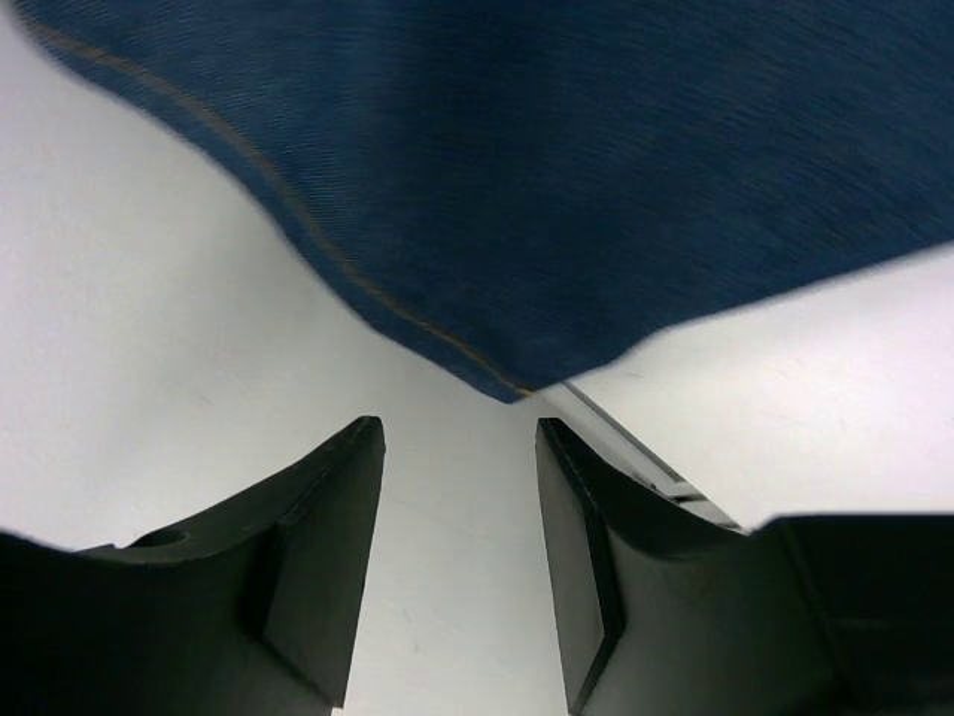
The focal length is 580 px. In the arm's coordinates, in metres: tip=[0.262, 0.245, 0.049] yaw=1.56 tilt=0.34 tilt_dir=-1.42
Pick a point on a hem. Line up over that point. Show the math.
Hem: pixel (506, 373)
Going straight down, the gripper lands at: (490, 342)
Gap right in the image ~ 0.004 m
Gap up in the image ~ -0.013 m
Image right, in the arm's axes = (cos(yaw), sin(yaw)) = (cos(1.56), sin(1.56)) = (0.011, 1.000)
Image up, in the arm's axes = (-sin(yaw), cos(yaw)) = (-1.000, 0.011)
Move = gap right * image right + gap up * image up = 0.004 * (0.011, 1.000) + (-0.013) * (-1.000, 0.011) = (0.013, 0.004) m
Target = tip + move = (0.262, 0.245) + (0.013, 0.004) = (0.275, 0.249) m
Distance to move = sqrt(0.013**2 + 0.004**2) = 0.014 m
Already lined up (within 0.02 m)? 0.014 < 0.02, so yes
